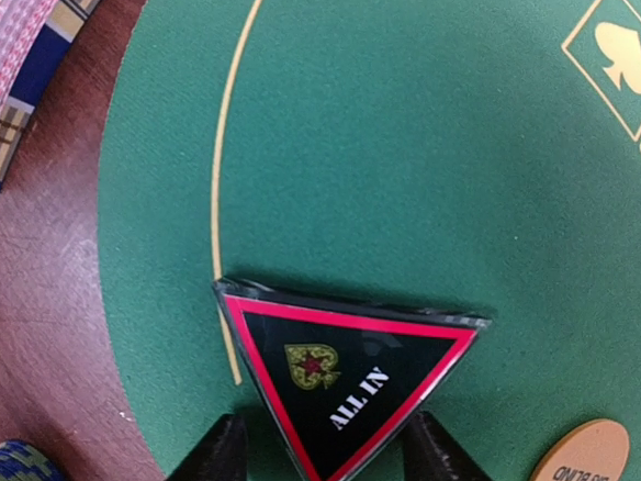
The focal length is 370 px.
Input: Distance, the surface at (379, 237) to the surface at (33, 171) (metres)?
Output: 0.109
Input: Give an estimate of the distance between the surface at (186, 203) and the surface at (555, 45). Give it in metres.
Output: 0.124
Input: is the surface at (336, 357) further away than 0.04 m from cam
Output: yes
Input: the depth at the surface at (537, 390) (metres)?
Output: 0.096
Input: Estimate the distance from the camera to the surface at (555, 45). Give it in metres.
Output: 0.093
Input: From where this photo was taken, how far away is the surface at (182, 123) (metres)?
Output: 0.092
